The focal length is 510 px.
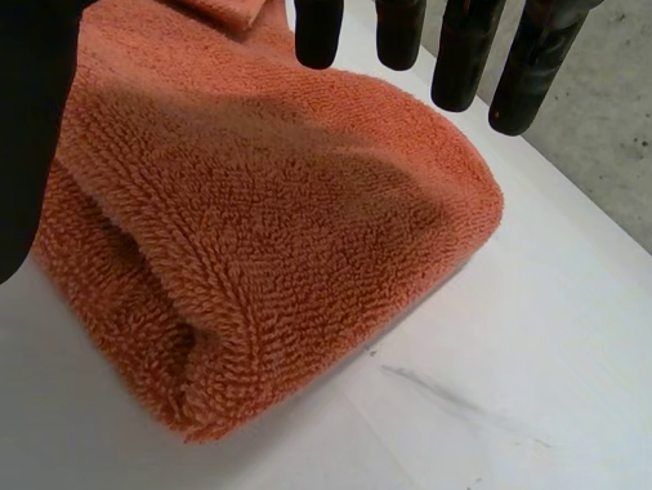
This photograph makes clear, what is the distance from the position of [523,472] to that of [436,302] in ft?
0.233

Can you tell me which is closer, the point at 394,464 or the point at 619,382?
the point at 394,464

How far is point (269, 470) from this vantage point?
0.120 m

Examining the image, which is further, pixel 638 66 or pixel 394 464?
pixel 638 66

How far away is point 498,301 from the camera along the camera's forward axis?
9.97 inches

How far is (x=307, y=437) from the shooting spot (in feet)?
0.433

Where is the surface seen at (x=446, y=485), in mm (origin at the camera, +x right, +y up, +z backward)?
(35, -71, -150)

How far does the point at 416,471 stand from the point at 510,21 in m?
0.596

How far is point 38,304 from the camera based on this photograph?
112 millimetres

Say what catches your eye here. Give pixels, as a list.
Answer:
- towel (266,227)

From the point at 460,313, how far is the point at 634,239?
1.512 feet

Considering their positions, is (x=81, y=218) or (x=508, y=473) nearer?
(x=81, y=218)

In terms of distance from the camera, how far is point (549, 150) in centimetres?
61.2

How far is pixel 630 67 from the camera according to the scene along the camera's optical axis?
0.554 m

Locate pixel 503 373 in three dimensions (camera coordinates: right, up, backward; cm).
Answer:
(7.2, -5.2, -20.9)

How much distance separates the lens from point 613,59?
22.05 inches

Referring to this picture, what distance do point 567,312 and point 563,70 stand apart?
15.67 inches

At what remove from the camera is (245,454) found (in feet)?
0.389
